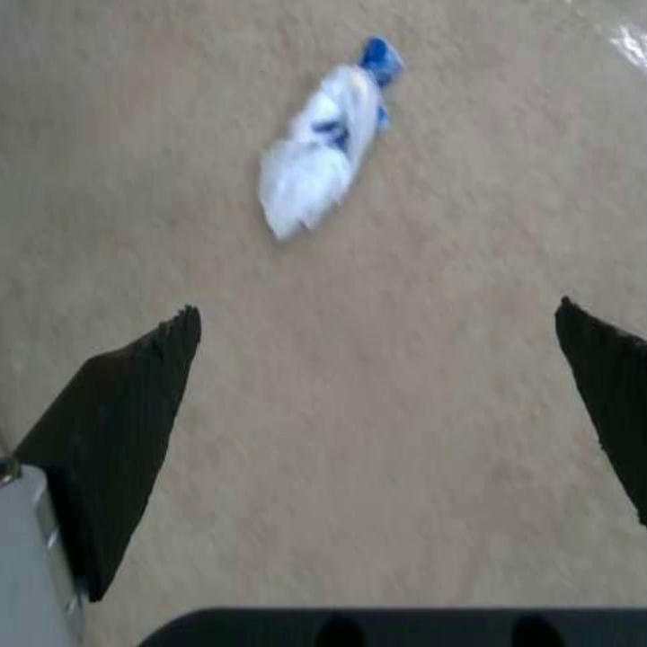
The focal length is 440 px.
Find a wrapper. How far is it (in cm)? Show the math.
Location: (322, 152)
Edge pixels: (266, 222), (399, 54)
Span in the image = √((399 − 266)² + (222 − 54)²) = 214 px
Actual span ≈ 19.8 cm
Distance = focal length × actual span / span in the image = 440 × 19.8 / 214 = 40.7 cm
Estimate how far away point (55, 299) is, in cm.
37.5
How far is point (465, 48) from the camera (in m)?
0.479
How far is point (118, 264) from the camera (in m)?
0.388
